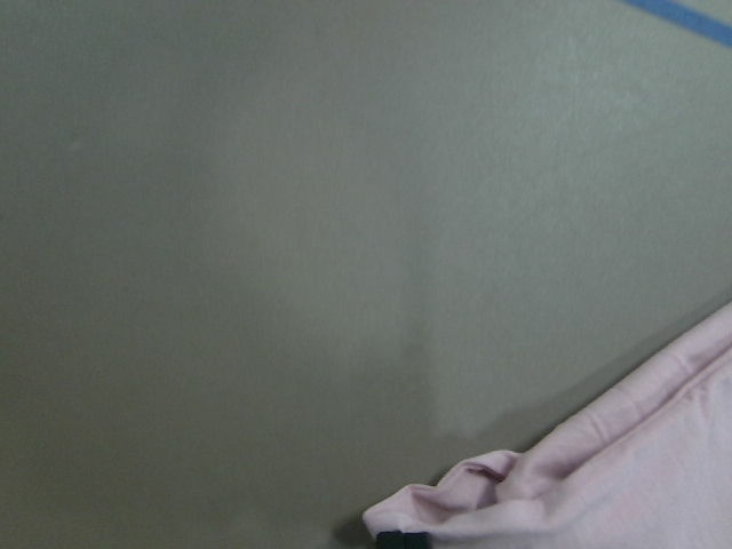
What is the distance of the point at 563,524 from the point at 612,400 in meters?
0.046

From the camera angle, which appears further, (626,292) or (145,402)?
(626,292)

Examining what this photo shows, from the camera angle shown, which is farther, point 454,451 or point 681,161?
point 681,161

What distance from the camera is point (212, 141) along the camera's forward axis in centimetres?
18.2

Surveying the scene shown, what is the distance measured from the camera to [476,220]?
191 mm

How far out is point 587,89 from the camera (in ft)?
0.675

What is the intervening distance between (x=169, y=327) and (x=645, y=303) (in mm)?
169

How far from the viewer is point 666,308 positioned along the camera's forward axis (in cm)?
19.8

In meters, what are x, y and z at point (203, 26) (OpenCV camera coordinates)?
(-0.057, -0.088, 0.186)

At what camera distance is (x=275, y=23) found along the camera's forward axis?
0.624 feet

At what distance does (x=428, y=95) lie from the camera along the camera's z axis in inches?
7.68

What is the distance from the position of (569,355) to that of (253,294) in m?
0.113

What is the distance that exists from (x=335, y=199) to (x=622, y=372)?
0.120m

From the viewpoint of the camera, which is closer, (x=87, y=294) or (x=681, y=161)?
(x=87, y=294)

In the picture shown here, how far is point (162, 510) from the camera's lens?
164 mm

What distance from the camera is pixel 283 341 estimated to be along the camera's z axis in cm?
17.6

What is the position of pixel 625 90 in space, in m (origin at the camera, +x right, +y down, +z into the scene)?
(0.101, -0.073, 0.208)

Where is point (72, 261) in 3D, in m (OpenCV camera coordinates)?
(-0.094, -0.005, 0.170)

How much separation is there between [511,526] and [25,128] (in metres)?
0.203

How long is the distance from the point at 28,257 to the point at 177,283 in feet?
0.154

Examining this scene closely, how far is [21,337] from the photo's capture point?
165mm
